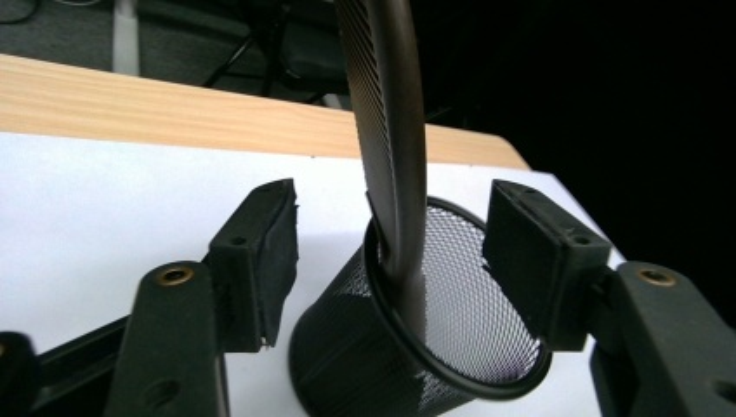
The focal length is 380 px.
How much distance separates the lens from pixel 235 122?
327 mm

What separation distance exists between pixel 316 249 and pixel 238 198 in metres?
0.062

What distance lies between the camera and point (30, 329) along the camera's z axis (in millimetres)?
157

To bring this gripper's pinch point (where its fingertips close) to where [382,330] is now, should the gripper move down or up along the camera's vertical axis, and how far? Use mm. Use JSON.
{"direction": "down", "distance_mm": 41}

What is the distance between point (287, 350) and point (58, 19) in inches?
59.00

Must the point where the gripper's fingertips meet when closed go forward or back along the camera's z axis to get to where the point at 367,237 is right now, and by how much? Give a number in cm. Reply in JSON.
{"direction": "forward", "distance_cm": 3.1}

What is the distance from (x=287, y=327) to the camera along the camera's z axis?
0.211m

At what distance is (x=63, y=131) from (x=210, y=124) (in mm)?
99

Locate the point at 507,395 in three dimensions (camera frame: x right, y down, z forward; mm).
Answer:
(47, 63, 127)

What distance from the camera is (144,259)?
197 millimetres

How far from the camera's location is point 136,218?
0.209m

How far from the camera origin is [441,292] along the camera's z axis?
19.7 cm

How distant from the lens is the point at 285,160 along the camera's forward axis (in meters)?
0.298

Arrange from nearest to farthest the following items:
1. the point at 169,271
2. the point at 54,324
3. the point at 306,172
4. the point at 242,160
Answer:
the point at 169,271
the point at 54,324
the point at 242,160
the point at 306,172

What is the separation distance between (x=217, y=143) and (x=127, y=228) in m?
0.116

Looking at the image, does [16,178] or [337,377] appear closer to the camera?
[337,377]

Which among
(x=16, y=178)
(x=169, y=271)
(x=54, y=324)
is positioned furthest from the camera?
(x=16, y=178)

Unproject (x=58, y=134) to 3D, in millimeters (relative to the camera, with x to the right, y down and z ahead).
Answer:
(-197, -47, 238)

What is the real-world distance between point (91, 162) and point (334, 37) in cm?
91.3

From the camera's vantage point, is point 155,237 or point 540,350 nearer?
point 540,350

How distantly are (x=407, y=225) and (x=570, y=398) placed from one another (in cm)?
27.7

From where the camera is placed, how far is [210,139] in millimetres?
300

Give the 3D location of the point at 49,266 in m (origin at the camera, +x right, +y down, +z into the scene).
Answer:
(-0.149, 0.027, 0.174)

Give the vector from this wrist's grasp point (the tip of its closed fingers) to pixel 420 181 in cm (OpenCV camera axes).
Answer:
(0.1, -0.7, -3.6)

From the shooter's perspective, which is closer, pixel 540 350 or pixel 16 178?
pixel 540 350

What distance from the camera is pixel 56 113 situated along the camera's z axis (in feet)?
0.808

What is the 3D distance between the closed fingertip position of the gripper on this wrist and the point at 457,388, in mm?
60
